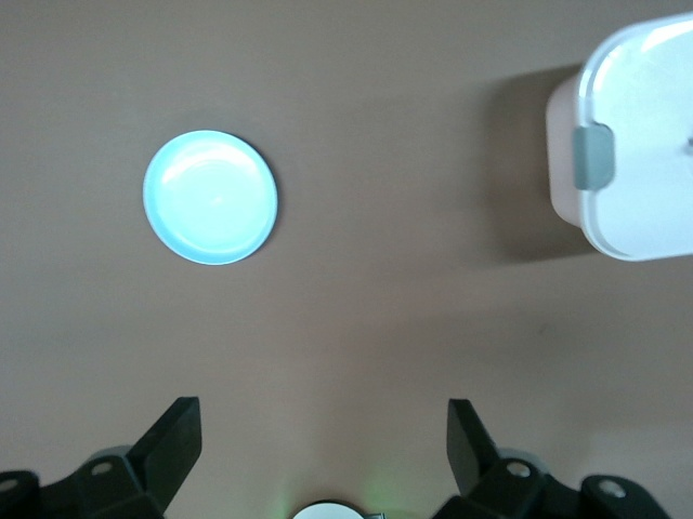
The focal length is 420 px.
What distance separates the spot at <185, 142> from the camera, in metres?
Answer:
0.567 metres
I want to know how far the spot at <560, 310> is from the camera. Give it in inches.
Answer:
24.7 inches
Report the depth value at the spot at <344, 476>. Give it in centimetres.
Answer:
70.3 centimetres
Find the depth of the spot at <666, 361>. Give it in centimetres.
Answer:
64.4 centimetres
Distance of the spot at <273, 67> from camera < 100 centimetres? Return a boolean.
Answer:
true
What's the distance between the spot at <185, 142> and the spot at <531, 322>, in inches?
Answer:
22.1 inches
